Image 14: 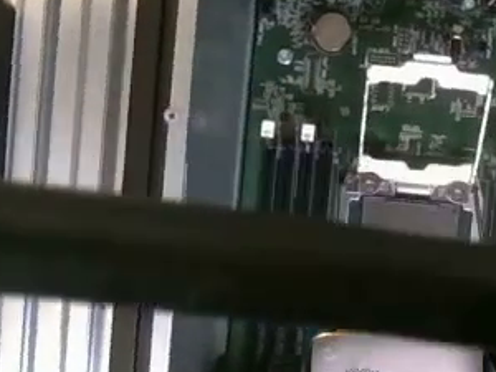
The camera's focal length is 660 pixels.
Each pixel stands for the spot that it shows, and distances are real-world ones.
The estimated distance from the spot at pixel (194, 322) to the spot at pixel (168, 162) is 11.8 cm.
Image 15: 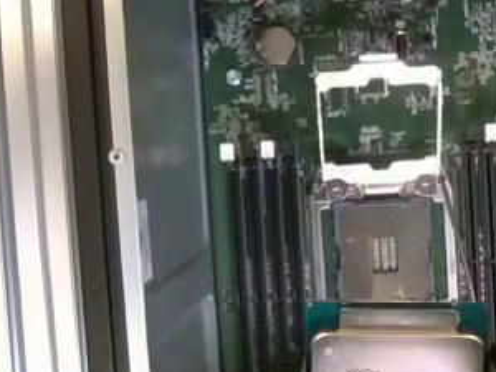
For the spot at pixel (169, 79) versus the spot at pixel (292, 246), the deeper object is the spot at pixel (292, 246).
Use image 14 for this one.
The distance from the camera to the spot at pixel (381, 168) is 33.5 cm.
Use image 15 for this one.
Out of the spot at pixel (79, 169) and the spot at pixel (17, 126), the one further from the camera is the spot at pixel (17, 126).
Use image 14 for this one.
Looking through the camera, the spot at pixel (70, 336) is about 40.1 cm away.
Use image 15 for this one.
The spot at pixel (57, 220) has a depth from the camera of 39.3 cm.
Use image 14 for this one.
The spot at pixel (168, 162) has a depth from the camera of 20.8 cm.
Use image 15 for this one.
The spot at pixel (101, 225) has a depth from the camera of 21.0 cm.
